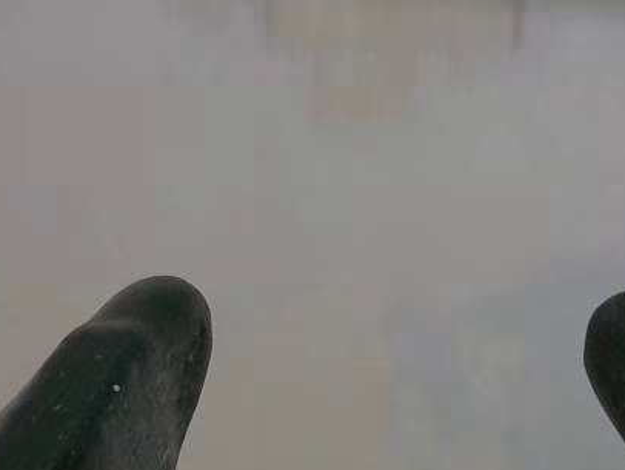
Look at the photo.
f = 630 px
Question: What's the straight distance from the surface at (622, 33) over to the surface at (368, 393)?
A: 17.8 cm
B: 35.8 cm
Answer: A

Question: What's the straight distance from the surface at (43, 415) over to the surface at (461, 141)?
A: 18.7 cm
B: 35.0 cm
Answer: A

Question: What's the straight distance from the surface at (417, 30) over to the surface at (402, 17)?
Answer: 0.7 cm.

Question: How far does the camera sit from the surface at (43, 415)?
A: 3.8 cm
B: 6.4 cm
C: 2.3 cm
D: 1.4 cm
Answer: B

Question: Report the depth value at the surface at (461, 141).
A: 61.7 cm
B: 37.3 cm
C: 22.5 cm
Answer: C

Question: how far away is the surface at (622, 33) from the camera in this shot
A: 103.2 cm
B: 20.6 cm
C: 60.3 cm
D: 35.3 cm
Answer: B

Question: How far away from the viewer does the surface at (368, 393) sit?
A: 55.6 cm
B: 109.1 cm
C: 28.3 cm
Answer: C

